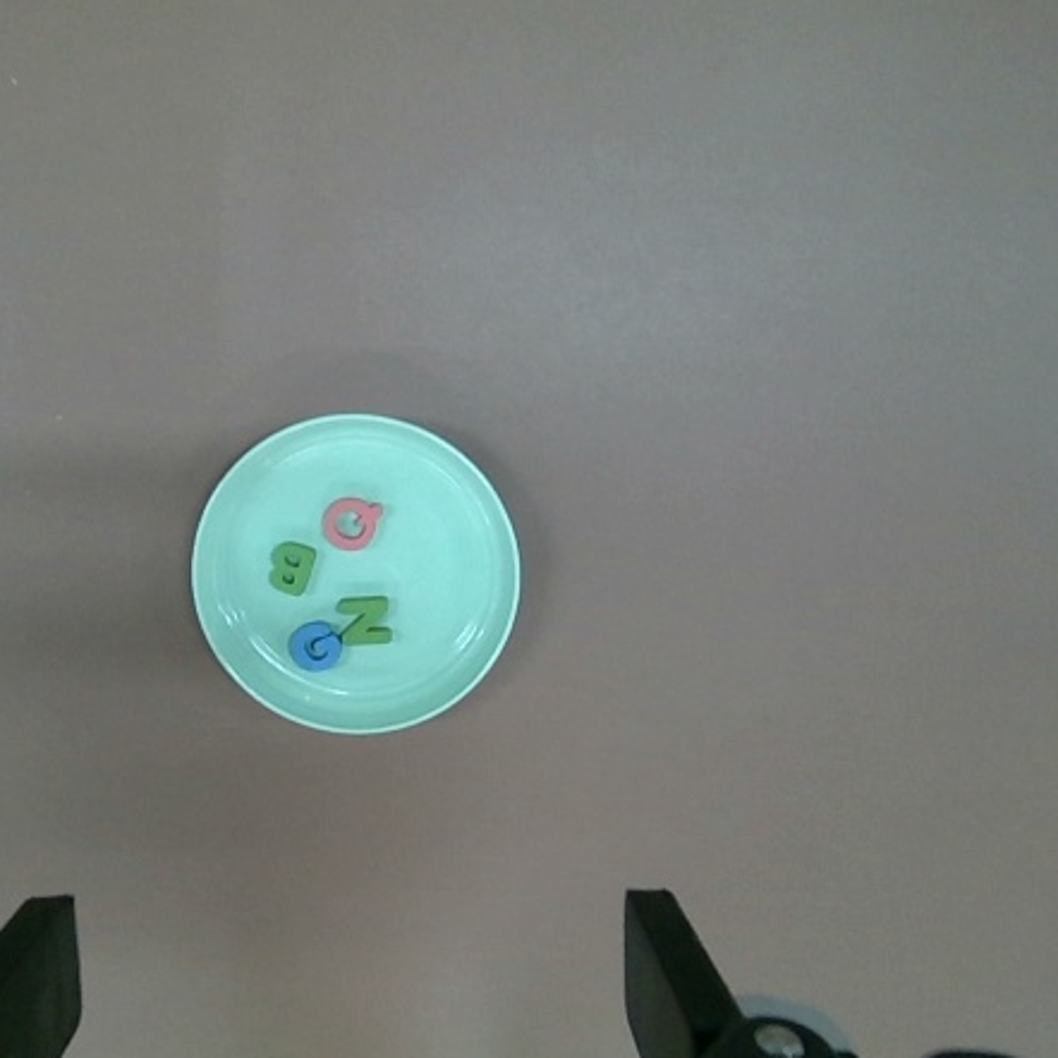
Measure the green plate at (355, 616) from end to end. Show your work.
True span: about 19.7 cm
Endpoints: (192, 574), (518, 574)
Apparent span = 518 - 192 = 326 px
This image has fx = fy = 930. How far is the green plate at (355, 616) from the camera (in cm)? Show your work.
Distance from the camera = focal length * true span / apparent span = 930 * 19.7 / 326 = 56.2 cm
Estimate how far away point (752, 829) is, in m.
0.618
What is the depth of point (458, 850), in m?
0.625
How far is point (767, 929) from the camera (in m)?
0.634
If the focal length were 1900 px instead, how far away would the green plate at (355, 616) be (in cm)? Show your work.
Distance from the camera = focal length * true span / apparent span = 1900 * 19.7 / 326 = 114.8 cm
